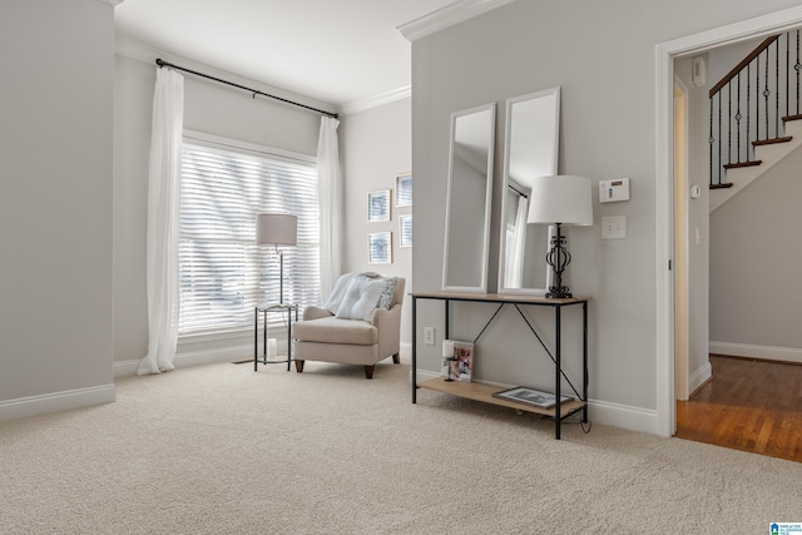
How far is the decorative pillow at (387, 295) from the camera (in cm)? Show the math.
Edges: (392, 277), (384, 309)
True size ≈ 30.3 cm
Apparent size = sqrt((392 - 384)^2 + (309 - 277)^2) = 33 px
Focal length ≈ 500 px
Distance from the camera = focal length * true size / apparent size = 500 * 30.3 / 33 = 459.1 cm
